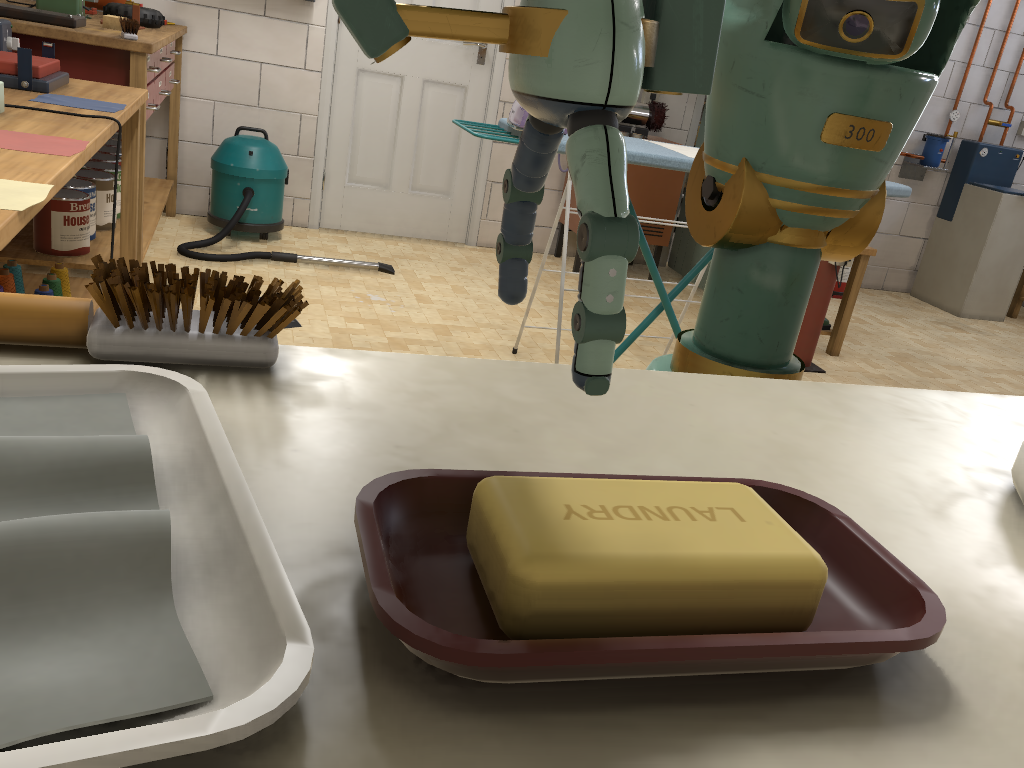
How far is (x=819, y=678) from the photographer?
0.866ft

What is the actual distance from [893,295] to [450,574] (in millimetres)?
5923

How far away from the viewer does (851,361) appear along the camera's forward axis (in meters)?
4.03

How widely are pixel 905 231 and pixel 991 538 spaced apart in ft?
19.02

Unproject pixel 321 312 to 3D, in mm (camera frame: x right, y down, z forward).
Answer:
(-718, -269, 3408)

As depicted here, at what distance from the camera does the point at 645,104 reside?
15.196 ft

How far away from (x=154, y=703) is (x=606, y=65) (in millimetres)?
187

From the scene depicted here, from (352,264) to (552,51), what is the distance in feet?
12.84

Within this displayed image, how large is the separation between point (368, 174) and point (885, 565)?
180.70 inches

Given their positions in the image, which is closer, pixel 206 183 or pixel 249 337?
pixel 249 337

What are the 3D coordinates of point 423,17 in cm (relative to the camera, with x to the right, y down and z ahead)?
(-2.3, -9.6, 23.8)

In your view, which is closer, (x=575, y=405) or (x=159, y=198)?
(x=575, y=405)

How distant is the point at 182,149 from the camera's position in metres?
4.37

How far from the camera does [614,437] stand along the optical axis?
16.04 inches

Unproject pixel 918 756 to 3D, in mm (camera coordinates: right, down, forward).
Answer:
(108, 99, 239)

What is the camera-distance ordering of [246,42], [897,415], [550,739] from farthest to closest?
1. [246,42]
2. [897,415]
3. [550,739]

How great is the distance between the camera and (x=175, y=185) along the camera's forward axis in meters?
4.35

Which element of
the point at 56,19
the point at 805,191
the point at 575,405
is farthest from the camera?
the point at 56,19

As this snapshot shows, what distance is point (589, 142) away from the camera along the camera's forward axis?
23.4 cm

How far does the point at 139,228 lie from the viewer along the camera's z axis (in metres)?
2.84

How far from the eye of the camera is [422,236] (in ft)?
15.92

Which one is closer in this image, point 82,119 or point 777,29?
point 777,29

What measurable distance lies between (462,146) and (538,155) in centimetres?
459.8
